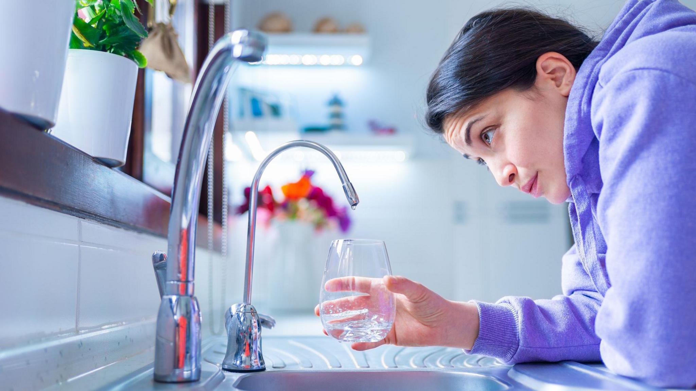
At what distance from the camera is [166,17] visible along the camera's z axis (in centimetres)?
139

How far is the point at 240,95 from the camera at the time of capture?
273cm

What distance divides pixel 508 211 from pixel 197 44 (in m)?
1.59

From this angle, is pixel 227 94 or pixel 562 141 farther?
pixel 227 94

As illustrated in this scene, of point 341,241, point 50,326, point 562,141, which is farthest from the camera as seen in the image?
point 562,141

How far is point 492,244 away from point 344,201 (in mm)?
768

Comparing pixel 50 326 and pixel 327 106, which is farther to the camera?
pixel 327 106

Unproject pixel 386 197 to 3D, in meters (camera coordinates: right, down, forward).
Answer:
(0.20, 0.01, 3.10)

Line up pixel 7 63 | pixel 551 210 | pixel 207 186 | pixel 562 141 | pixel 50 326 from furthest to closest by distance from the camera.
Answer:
pixel 551 210, pixel 207 186, pixel 562 141, pixel 50 326, pixel 7 63

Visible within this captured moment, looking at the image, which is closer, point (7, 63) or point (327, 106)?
point (7, 63)

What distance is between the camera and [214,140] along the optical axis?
2.32 m

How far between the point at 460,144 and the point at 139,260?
22.5 inches

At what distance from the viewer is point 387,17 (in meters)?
3.13

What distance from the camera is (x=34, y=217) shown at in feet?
2.01

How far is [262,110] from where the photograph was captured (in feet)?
8.91

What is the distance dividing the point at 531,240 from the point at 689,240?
2246 mm

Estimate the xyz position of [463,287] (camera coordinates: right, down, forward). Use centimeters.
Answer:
(55, 44, 279)

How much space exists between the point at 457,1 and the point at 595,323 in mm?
2675

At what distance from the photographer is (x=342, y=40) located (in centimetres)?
282

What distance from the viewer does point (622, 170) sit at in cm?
64

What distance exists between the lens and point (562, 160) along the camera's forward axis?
907mm

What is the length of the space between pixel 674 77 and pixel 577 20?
0.57 meters

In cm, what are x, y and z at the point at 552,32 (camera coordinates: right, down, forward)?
(33, -27, 96)
